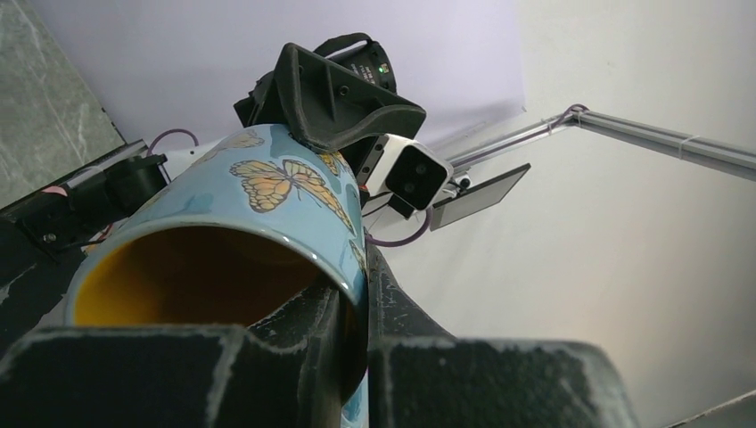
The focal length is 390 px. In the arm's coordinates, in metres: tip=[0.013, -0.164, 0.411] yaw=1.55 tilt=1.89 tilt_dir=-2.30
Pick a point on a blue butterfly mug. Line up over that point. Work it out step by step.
Blue butterfly mug: pixel (284, 218)
Spot straight below the gripper: (211, 325)
Error right in the image ≈ -0.022 m, ignoring height (the point only appears right of the landing spot because of the viewpoint)
Error up in the image ≈ -0.045 m, ignoring height (the point only appears above the landing spot because of the viewpoint)
Image right, in the arm's axes = (cos(yaw), sin(yaw)) = (cos(1.55), sin(1.55)) = (0.021, 1.000)
Image up, in the arm's axes = (-sin(yaw), cos(yaw)) = (-1.000, 0.021)
Move = error right × image right + error up × image up = -0.022 × (0.021, 1.000) + (-0.045) × (-1.000, 0.021) = (0.045, -0.023) m
Goal = tip + move = (0.013, -0.164) + (0.045, -0.023) = (0.058, -0.187) m
Distance to move = √(0.045² + (-0.023)²) = 0.051 m
Lined up already (within 0.02 m)? 0.051 ≥ 0.02, so no
